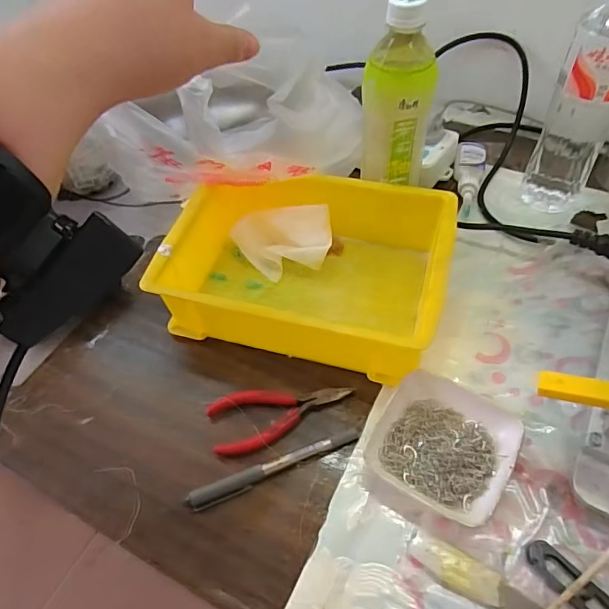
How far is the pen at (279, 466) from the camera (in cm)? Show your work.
Opposite edges: (186, 505), (360, 434)
Physical span across the view ≈ 14.2 cm
Apparent span = √((360 − 186)² + (505 − 434)²) = 188 px
Focal length ≈ 490 px
Depth = focal length × physical span ÷ apparent span = 490 × 14.2 ÷ 188 = 37.0 cm
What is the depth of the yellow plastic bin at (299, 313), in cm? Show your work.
Opposite edges: (140, 279), (448, 279)
Physical span across the view ≈ 28.7 cm
Apparent span = 448 − 140 = 308 px
Depth = focal length × physical span ÷ apparent span = 490 × 28.7 ÷ 308 = 45.7 cm
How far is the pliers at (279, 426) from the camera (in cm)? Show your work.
Opposite edges: (208, 416), (353, 388)
Physical span across the view ≈ 12.0 cm
Apparent span = √((353 − 208)² + (416 − 388)²) = 148 px
Depth = focal length × physical span ÷ apparent span = 490 × 12.0 ÷ 148 = 39.7 cm
